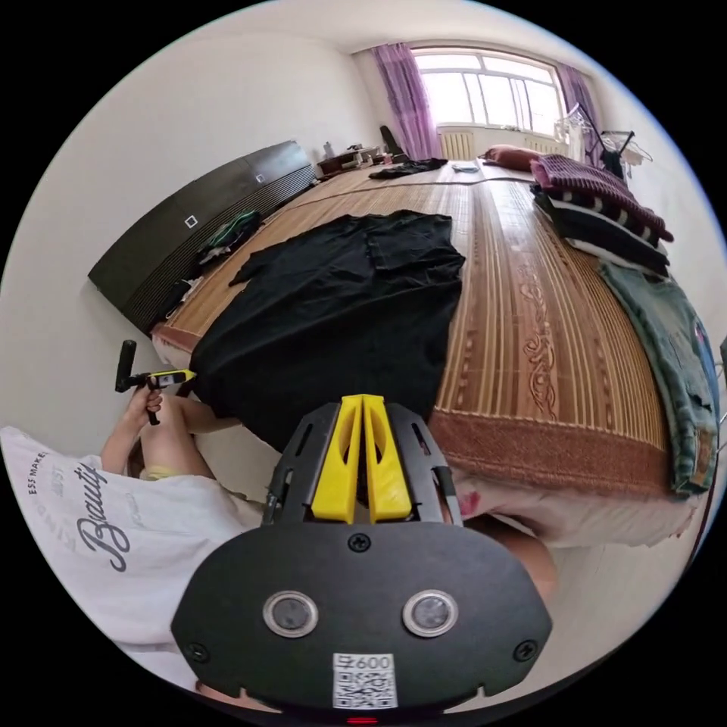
Which is nearer in depth, point (242, 248) or point (511, 430)? Point (511, 430)
Which is nearer in depth, point (179, 266) or point (269, 290)? Point (269, 290)
Which is nearer in depth, point (392, 189) or point (500, 295)? Point (500, 295)
Work out how far point (272, 392) is from the camera's viewpoint. 381 millimetres
